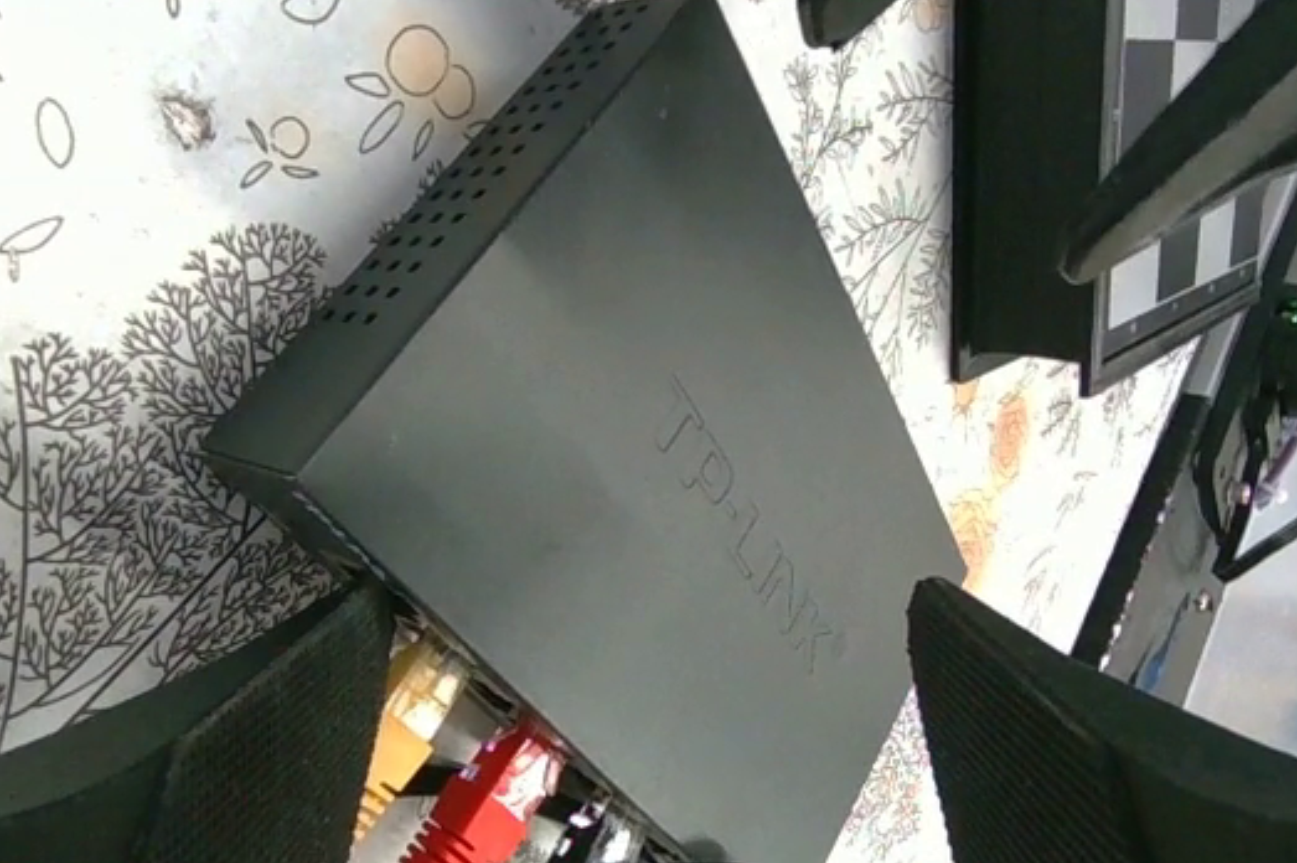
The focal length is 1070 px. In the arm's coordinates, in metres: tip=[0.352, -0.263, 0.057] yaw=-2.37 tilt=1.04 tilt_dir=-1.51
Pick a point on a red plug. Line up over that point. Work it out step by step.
Red plug: at (492, 797)
Spot straight below the gripper: (575, 569)
Gap right in the picture ≈ -0.009 m
Gap up in the picture ≈ -0.037 m
Picture right, in the arm's axes = (cos(yaw), sin(yaw)) = (cos(-2.37), sin(-2.37)) = (-0.717, -0.697)
Picture up, in the arm's axes = (-sin(yaw), cos(yaw)) = (0.697, -0.717)
Move = gap right × picture right + gap up × picture up = -0.009 × (-0.717, -0.697) + (-0.037) × (0.697, -0.717) = (-0.019, 0.033) m
New position = tip + move = (0.352, -0.263) + (-0.019, 0.033) = (0.333, -0.230) m
Distance to move = √((-0.019)² + 0.033²) = 0.038 m
Already lined up (within 0.02 m)? 0.038 ≥ 0.02, so no
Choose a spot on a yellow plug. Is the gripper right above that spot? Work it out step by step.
Yellow plug: at (427, 678)
Spot straight below the gripper: (575, 569)
Gap right in the picture ≈ -0.022 m
Gap up in the picture ≈ -0.014 m
Picture right, in the arm's axes = (cos(yaw), sin(yaw)) = (cos(-2.37), sin(-2.37)) = (-0.717, -0.697)
Picture up, in the arm's axes = (-sin(yaw), cos(yaw)) = (0.697, -0.717)
Move = gap right × picture right + gap up × picture up = -0.022 × (-0.717, -0.697) + (-0.014) × (0.697, -0.717) = (0.006, 0.025) m
New position = tip + move = (0.352, -0.263) + (0.006, 0.025) = (0.358, -0.238) m
Distance to move = √(0.006² + 0.025²) = 0.026 m
Lined up (within 0.02 m)? 0.026 ≥ 0.02, so no
